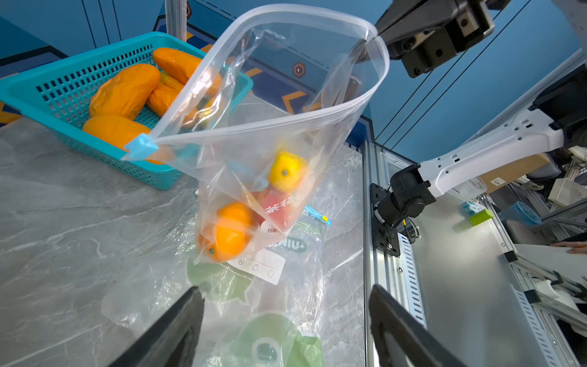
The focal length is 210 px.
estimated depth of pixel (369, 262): 46 centimetres
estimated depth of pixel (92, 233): 31 centimetres
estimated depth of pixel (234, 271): 34 centimetres
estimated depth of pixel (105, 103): 37 centimetres
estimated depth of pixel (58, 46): 40 centimetres
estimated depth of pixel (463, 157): 39 centimetres
